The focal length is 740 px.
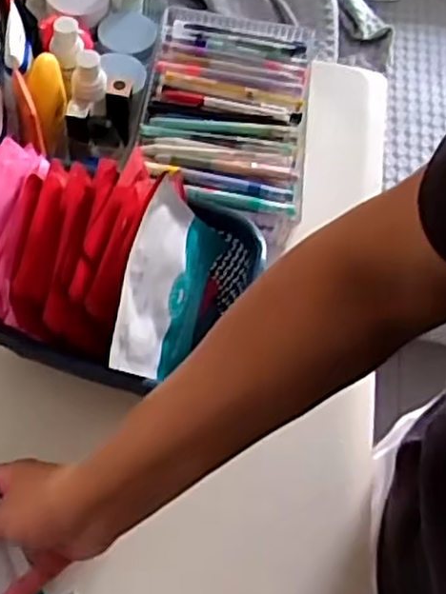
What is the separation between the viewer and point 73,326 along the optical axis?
486 mm

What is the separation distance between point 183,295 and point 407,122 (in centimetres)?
74.7

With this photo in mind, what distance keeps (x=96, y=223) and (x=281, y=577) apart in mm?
298

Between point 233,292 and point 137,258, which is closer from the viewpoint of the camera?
point 137,258

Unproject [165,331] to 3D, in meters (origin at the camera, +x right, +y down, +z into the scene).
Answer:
(-0.043, 0.025, 0.549)

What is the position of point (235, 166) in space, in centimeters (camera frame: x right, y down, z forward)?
(1.2, -12.2, 67.8)

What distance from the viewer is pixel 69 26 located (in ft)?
2.096

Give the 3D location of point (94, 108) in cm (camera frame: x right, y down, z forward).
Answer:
(-11.8, -17.4, 66.2)

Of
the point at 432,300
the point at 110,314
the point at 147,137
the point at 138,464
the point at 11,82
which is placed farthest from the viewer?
the point at 147,137

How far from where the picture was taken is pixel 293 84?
0.742 metres

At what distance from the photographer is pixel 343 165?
2.738 ft

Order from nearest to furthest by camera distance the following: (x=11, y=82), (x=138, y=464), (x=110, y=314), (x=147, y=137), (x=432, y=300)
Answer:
1. (x=432, y=300)
2. (x=138, y=464)
3. (x=110, y=314)
4. (x=11, y=82)
5. (x=147, y=137)

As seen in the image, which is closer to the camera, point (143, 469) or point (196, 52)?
point (143, 469)

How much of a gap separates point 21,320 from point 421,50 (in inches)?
38.29

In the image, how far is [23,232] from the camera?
20.31 inches

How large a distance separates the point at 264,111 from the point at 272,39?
0.318ft

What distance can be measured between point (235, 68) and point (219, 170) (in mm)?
135

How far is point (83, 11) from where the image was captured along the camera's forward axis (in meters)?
0.746

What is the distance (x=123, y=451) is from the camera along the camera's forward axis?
0.453 m

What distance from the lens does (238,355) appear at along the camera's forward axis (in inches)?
17.16

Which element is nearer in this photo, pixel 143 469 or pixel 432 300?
pixel 432 300

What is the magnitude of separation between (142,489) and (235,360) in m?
0.101

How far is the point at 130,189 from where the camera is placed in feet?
1.749
